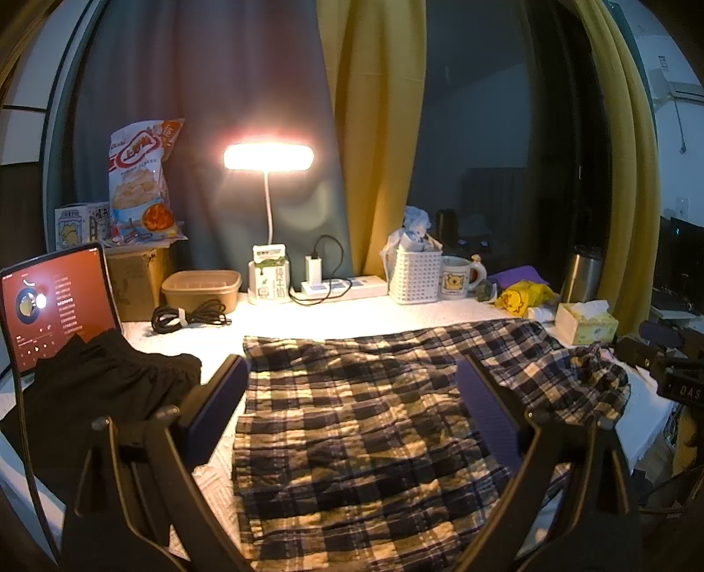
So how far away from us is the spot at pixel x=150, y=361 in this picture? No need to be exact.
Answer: Depth: 27 centimetres.
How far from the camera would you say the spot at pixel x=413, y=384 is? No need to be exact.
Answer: Around 30 centimetres.
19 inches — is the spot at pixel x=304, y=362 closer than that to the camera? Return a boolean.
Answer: true
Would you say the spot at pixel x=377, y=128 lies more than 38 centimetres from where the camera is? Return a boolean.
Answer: true
